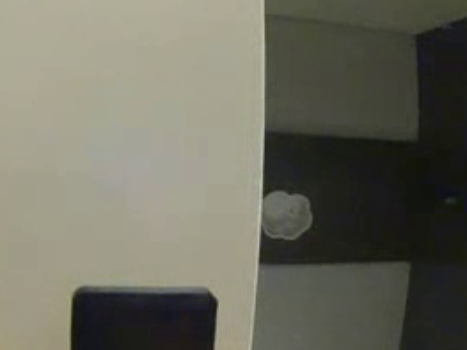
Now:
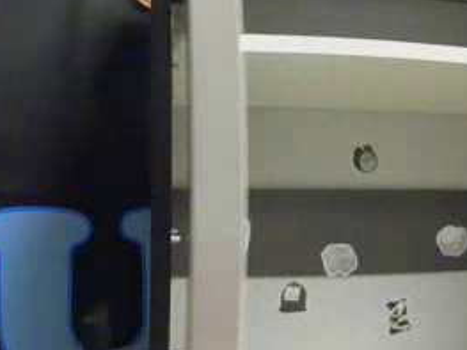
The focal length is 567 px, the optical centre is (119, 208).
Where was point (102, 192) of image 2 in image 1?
out of view
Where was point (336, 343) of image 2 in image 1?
hidden
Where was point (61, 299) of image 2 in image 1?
out of view
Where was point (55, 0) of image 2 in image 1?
out of view
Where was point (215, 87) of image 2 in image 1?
moved
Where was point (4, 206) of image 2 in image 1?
out of view
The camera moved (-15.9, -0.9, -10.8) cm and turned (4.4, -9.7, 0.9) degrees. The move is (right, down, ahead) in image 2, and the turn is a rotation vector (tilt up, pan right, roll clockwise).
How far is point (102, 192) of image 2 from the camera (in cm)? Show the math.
Match in image 1: out of view, so can't triangulate
Estimated depth ≈ 69.4 cm
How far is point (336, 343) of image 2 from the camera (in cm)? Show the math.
Match in image 1: hidden, so can't triangulate
Estimated depth ≈ 67.0 cm
